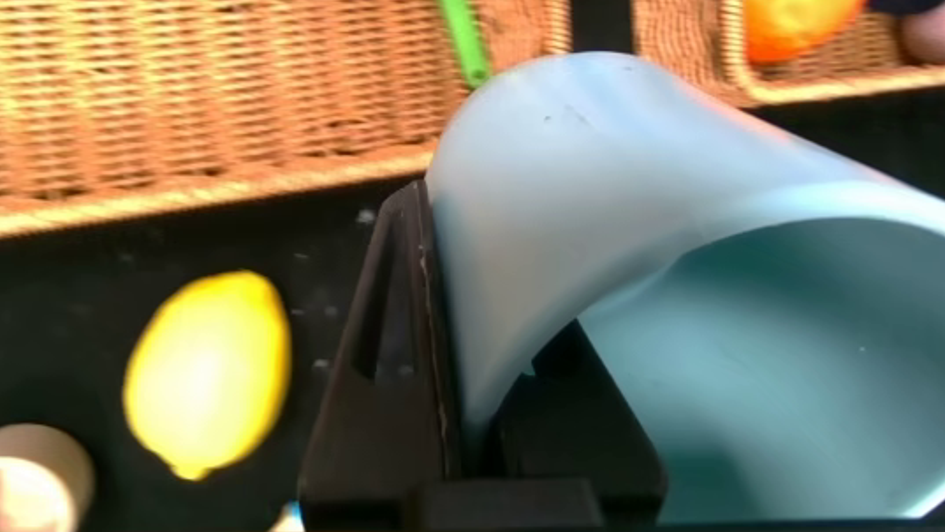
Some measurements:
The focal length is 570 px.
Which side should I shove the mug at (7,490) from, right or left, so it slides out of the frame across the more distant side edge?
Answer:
Left
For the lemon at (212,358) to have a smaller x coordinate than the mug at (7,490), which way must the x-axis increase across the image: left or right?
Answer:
Left
